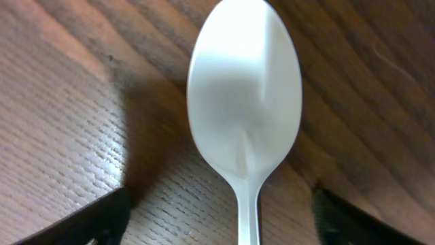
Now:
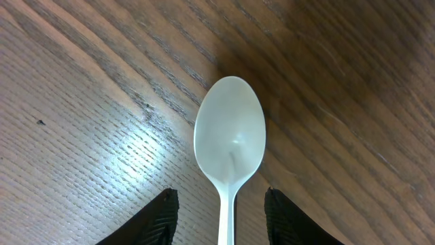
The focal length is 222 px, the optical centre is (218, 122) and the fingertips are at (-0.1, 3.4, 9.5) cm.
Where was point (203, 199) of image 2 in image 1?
[202, 195]
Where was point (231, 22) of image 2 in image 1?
out of view
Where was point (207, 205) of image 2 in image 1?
[208, 204]
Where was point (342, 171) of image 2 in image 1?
[406, 151]
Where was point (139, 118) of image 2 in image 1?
[100, 77]
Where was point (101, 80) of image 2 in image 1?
[36, 19]
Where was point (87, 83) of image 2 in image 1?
[14, 24]
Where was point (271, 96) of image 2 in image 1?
[303, 38]
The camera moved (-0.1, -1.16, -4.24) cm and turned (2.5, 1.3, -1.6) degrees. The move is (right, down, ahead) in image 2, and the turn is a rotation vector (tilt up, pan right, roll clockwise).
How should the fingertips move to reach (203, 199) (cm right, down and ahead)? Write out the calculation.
In image 1: (202, 195)
Lens distortion: small
With the camera's turn undone = (202, 195) rotated by (-2.5, -1.3, 1.6) degrees = (194, 205)
Disparity in x = 194 - 203 = -9 px, too small to triangulate
Estimated depth: about 13.7 cm
Right of the camera = (x - centre x) * depth / focal length = (203 - 218) * 13.7 / 222 = -0.9 cm
Down from the camera = (y - centre y) * depth / focal length = (199 - 122) * 13.7 / 222 = 4.8 cm
From the fingertips = (right, down, depth) - fingertips = (-0.9, 4.8, 13.7) - (-0.1, 3.4, 9.5) = (-0.8, 1.4, 4.2) cm
Between the fingers? no
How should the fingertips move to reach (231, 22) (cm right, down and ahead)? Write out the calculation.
In image 1: out of view, so can't triangulate
Estimated depth: about 11.2 cm
Right of the camera = (x - centre x) * depth / focal length = (231 - 218) * 11.2 / 222 = 0.7 cm
Down from the camera = (y - centre y) * depth / focal length = (22 - 122) * 11.2 / 222 = -5.0 cm
From the fingertips = (right, down, depth) - fingertips = (0.7, -5.0, 11.2) - (-0.1, 3.4, 9.5) = (0.8, -8.4, 1.7) cm
Between the fingers? no
